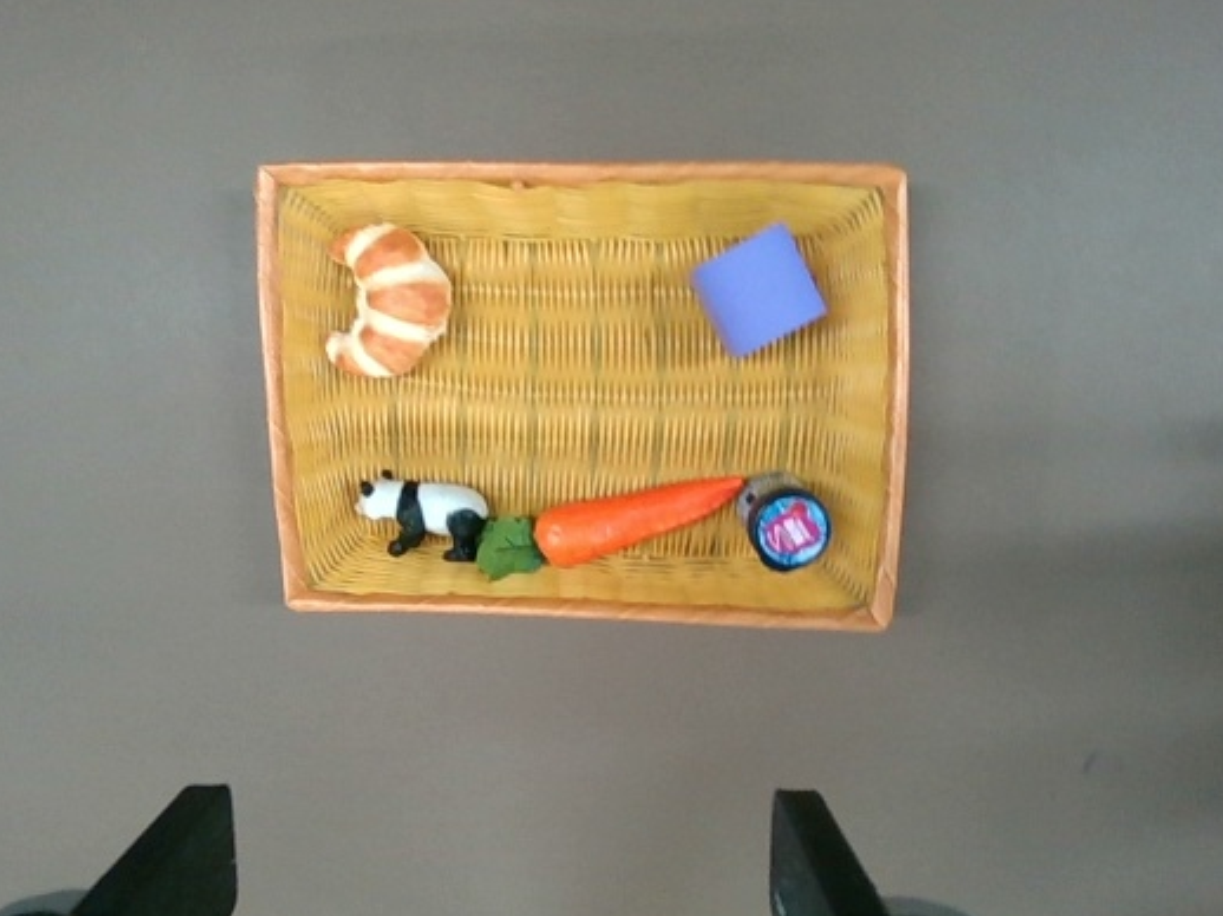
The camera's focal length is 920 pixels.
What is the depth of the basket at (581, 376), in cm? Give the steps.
Physical span ≈ 39.7 cm
Edges: (267, 396), (905, 396)
Span in pixels = 905 - 267 = 638 px
Distance = focal length * physical span / span in pixels = 920 * 39.7 / 638 = 57.2 cm
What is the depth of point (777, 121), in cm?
59.5
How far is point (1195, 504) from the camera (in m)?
0.614
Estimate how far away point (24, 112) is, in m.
0.629
